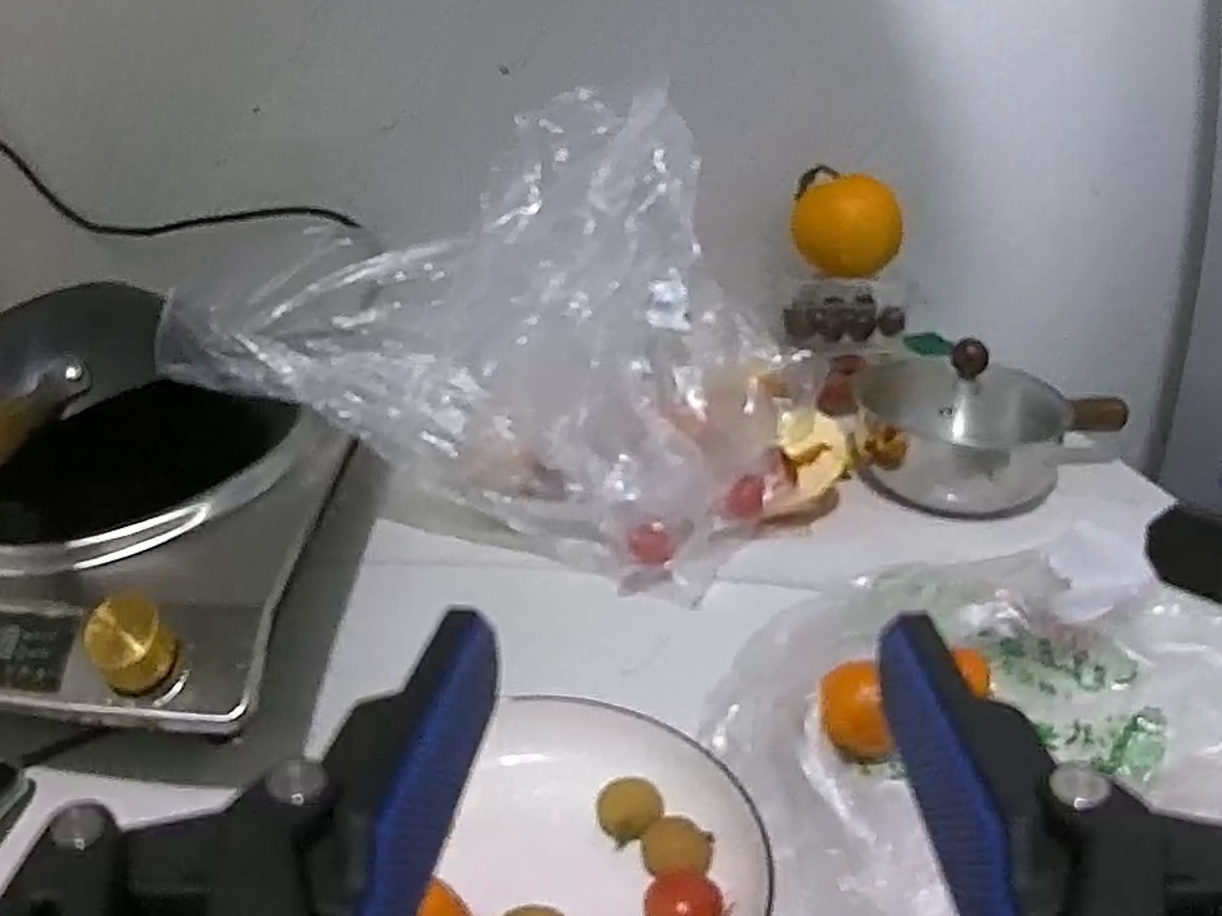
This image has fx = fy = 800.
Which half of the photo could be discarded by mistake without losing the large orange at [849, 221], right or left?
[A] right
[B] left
B
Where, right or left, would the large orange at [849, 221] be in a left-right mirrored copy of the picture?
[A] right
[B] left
B
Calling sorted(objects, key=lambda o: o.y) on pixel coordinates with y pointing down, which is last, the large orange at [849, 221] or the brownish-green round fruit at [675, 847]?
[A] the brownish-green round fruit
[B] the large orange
A
